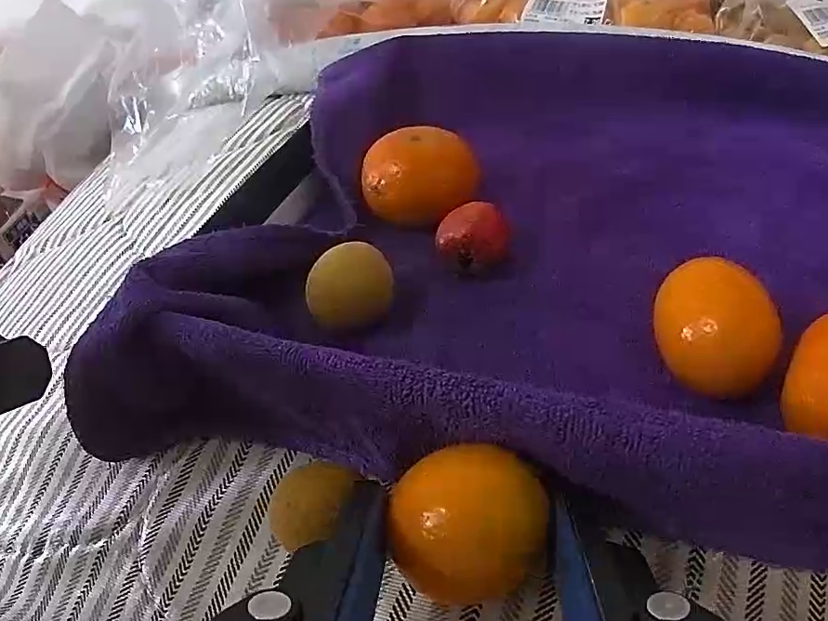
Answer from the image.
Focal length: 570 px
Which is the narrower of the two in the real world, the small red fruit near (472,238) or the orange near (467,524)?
small red fruit
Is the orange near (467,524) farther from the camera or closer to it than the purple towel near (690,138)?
closer
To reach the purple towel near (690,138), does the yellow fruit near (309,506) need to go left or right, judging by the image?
right
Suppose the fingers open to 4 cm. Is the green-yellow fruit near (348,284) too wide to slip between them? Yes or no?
No.
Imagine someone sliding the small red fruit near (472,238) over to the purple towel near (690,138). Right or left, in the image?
right
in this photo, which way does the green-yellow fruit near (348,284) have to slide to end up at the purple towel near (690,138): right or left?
right
